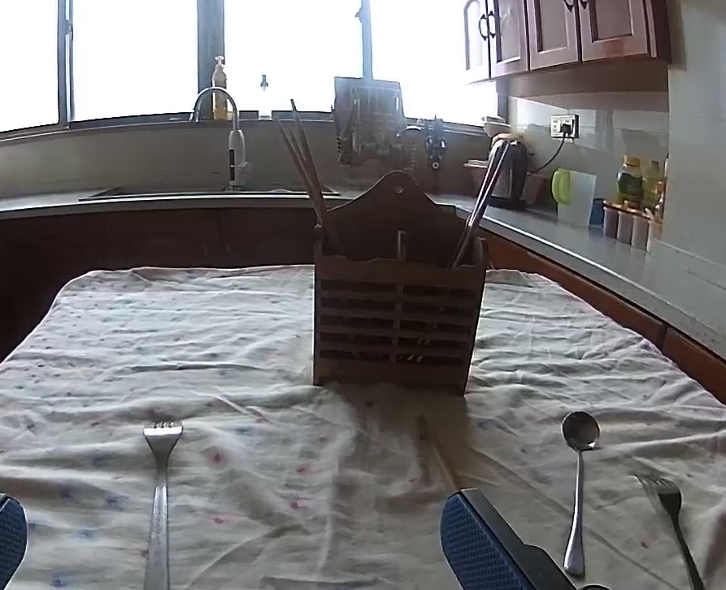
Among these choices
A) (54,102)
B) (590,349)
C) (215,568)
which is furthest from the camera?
(54,102)

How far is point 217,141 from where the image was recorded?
1.849 meters

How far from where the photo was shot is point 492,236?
1282 mm

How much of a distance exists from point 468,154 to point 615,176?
67.5cm

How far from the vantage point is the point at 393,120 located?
5.893ft

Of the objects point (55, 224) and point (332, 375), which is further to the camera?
point (55, 224)

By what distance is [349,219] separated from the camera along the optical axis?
1.511ft

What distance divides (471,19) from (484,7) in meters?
0.141

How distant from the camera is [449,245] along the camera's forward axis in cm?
46.8

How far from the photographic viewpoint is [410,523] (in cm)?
27.6

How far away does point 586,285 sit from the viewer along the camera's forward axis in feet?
2.870

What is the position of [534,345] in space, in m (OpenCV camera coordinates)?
(0.210, 0.055, 0.581)

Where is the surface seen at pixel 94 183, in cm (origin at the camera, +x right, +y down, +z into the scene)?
(-105.6, -48.3, 179.5)

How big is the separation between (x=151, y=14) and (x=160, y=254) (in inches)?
49.04

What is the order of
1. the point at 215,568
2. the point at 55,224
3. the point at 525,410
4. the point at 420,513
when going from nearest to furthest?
the point at 215,568
the point at 420,513
the point at 525,410
the point at 55,224

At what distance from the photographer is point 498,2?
160.1cm

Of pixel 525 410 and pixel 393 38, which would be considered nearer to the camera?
pixel 525 410

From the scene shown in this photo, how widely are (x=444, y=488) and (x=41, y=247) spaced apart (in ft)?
4.726

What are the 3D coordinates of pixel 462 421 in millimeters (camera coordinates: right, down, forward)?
(84, 100, 399)

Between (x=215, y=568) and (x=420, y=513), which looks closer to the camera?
(x=215, y=568)

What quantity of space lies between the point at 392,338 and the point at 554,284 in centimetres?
49.2

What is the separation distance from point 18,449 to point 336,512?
0.753ft

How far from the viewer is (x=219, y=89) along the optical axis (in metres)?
1.656
